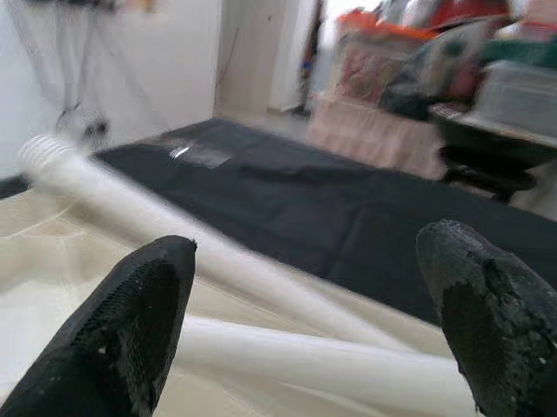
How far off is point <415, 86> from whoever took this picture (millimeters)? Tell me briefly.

973 mm, roughly.

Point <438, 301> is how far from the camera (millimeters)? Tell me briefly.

88 mm from the camera.

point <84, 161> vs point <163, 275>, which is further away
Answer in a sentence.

Point <84, 161> is more distant.

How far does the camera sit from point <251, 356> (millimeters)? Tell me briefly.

Roughly 181 mm from the viewpoint.

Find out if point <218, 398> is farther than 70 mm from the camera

yes

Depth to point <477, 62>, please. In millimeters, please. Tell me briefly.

Depth: 870 mm.

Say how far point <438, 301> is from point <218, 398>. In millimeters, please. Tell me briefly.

Roughly 123 mm in a straight line.

